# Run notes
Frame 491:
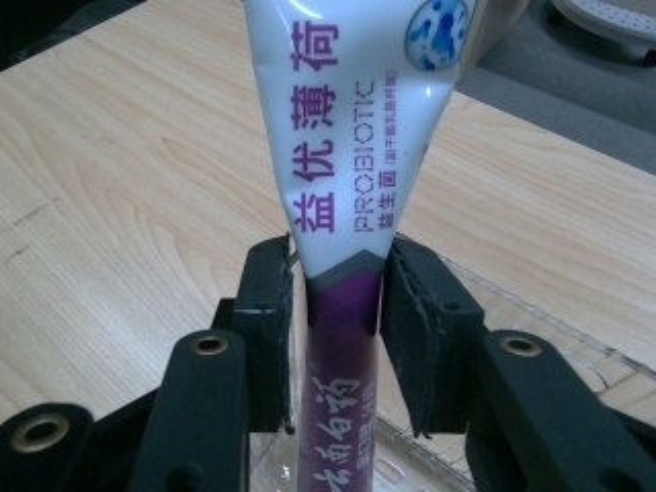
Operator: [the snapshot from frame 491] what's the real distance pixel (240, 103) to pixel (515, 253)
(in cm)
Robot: 21.5
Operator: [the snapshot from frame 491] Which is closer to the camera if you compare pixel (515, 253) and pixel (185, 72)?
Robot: pixel (515, 253)
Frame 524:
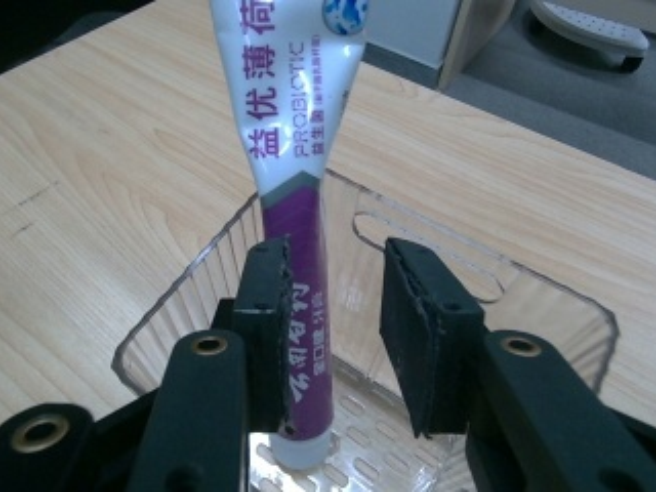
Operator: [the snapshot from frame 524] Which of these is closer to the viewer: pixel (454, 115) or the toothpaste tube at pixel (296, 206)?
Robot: toothpaste tube at pixel (296, 206)
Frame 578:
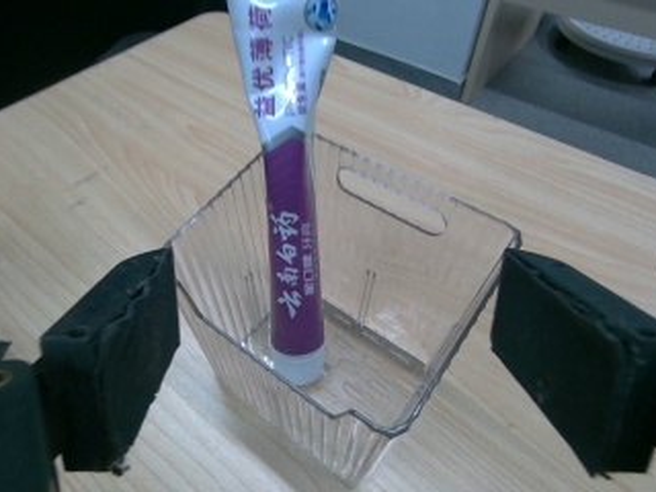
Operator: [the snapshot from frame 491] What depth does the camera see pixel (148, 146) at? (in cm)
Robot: 29.6
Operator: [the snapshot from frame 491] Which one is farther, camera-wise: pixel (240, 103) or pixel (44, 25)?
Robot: pixel (44, 25)
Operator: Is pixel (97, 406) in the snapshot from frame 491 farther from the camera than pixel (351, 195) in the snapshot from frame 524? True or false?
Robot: true
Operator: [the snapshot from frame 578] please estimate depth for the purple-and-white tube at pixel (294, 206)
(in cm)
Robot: 17.9
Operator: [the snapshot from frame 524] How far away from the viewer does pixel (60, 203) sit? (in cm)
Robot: 28.1
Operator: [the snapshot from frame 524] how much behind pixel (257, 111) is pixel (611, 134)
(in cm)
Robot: 119.3
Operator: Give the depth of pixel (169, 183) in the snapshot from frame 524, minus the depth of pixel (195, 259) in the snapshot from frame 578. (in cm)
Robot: 11.2
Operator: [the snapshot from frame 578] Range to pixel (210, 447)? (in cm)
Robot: 22.4
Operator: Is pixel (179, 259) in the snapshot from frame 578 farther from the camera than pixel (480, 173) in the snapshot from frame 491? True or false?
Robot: false
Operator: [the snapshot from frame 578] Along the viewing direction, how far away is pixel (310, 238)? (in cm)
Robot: 19.2
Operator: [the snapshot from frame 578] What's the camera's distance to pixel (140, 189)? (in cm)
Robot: 33.7
